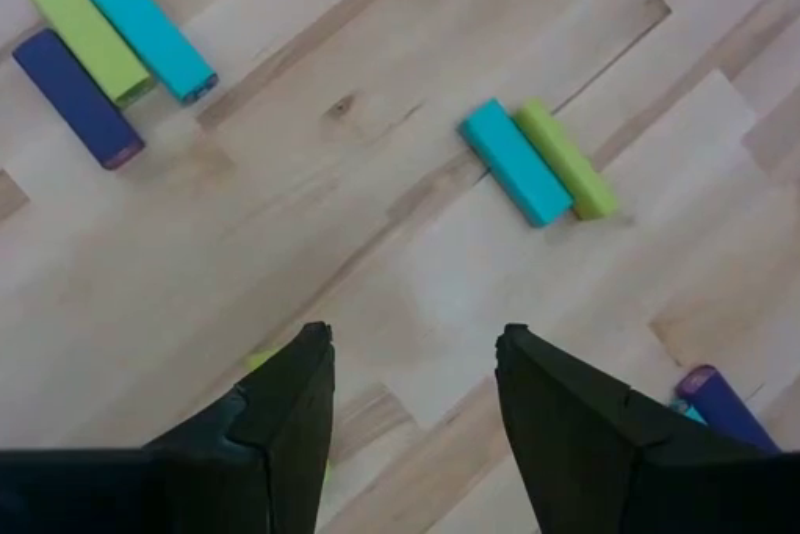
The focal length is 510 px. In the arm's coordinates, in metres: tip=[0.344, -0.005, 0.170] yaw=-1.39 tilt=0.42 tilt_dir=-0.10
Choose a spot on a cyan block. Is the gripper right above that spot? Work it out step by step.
Cyan block: pixel (489, 132)
Spot straight below the gripper: (350, 308)
Gap right in the image ≈ 0.076 m
Gap up in the image ≈ 0.098 m
Image right, in the arm's axes = (cos(yaw), sin(yaw)) = (cos(-1.39), sin(-1.39)) = (0.180, -0.984)
Image up, in the arm's axes = (-sin(yaw), cos(yaw)) = (0.984, 0.180)
Move = gap right * image right + gap up * image up = 0.076 * (0.180, -0.984) + 0.098 * (0.984, 0.180) = (0.110, -0.057) m
Target = tip + move = (0.344, -0.005) + (0.110, -0.057) = (0.454, -0.062) m
Length of the move = sqrt(0.110^2 + (-0.057)^2) = 0.124 m
Lined up (within 0.02 m)? 0.124 >= 0.02, so no
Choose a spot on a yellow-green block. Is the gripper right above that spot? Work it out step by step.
Yellow-green block: pixel (597, 204)
Spot straight below the gripper: (350, 308)
Gap right in the image ≈ 0.134 m
Gap up in the image ≈ 0.058 m
Image right, in the arm's axes = (cos(yaw), sin(yaw)) = (cos(-1.39), sin(-1.39)) = (0.180, -0.984)
Image up, in the arm's axes = (-sin(yaw), cos(yaw)) = (0.984, 0.180)
Move = gap right * image right + gap up * image up = 0.134 * (0.180, -0.984) + 0.058 * (0.984, 0.180) = (0.081, -0.121) m
Target = tip + move = (0.344, -0.005) + (0.081, -0.121) = (0.425, -0.126) m
Length of the move = sqrt(0.081^2 + (-0.121)^2) = 0.146 m
Lined up (within 0.02 m)? 0.146 >= 0.02, so no
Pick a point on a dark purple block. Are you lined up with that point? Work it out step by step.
Dark purple block: pixel (93, 116)
Spot straight below the gripper: (350, 308)
Gap right in the image ≈ -0.137 m
Gap up in the image ≈ 0.101 m
Image right, in the arm's axes = (cos(yaw), sin(yaw)) = (cos(-1.39), sin(-1.39)) = (0.180, -0.984)
Image up, in the arm's axes = (-sin(yaw), cos(yaw)) = (0.984, 0.180)
Move = gap right * image right + gap up * image up = -0.137 * (0.180, -0.984) + 0.101 * (0.984, 0.180) = (0.075, 0.153) m
Target = tip + move = (0.344, -0.005) + (0.075, 0.153) = (0.419, 0.148) m
Length of the move = sqrt(0.075^2 + 0.153^2) = 0.170 m
Lined up (within 0.02 m)? 0.170 >= 0.02, so no
